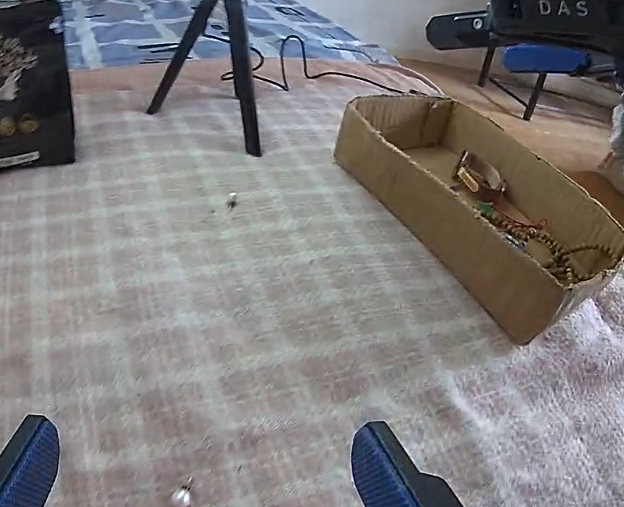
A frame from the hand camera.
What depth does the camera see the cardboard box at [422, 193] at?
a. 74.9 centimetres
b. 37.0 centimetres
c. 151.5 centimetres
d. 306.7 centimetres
b. 37.0 centimetres
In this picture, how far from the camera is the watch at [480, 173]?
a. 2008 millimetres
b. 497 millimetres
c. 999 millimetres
b. 497 millimetres
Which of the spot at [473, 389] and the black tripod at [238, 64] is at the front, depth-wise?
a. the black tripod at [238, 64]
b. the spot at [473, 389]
b. the spot at [473, 389]
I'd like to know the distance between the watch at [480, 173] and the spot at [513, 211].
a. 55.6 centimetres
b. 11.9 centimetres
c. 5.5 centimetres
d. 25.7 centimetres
c. 5.5 centimetres
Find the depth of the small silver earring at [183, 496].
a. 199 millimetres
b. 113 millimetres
a. 199 millimetres
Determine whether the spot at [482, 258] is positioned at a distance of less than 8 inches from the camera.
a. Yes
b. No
b. No
